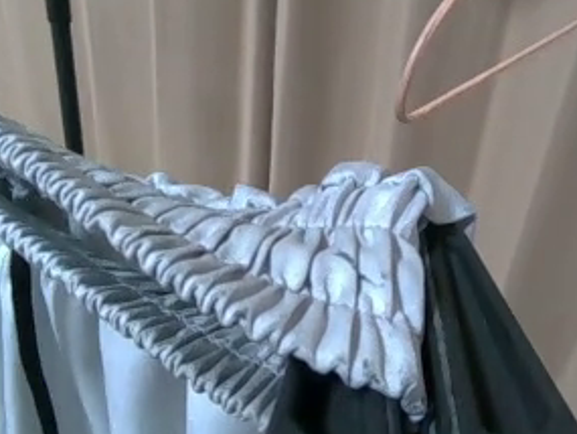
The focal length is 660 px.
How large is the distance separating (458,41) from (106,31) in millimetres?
556

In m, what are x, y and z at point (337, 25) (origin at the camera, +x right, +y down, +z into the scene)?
(0.058, -0.217, 0.762)

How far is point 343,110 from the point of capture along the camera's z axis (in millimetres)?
822

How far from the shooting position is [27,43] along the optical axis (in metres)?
1.091

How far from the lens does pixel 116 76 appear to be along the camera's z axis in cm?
104.3

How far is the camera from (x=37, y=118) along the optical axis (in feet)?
3.905

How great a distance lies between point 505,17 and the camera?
2.119ft

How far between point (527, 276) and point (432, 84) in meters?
0.263

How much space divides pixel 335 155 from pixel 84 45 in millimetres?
430

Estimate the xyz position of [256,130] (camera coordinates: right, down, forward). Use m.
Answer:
(-0.041, -0.118, 0.930)

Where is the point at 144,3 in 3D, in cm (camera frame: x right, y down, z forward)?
(-20.0, -30.1, 97.1)

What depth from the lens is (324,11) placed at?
0.754m

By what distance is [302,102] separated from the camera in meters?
0.821

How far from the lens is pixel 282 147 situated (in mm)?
867

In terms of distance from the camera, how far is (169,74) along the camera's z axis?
928 mm

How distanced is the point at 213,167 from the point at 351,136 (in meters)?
0.233

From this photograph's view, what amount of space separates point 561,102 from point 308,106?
30.2 centimetres
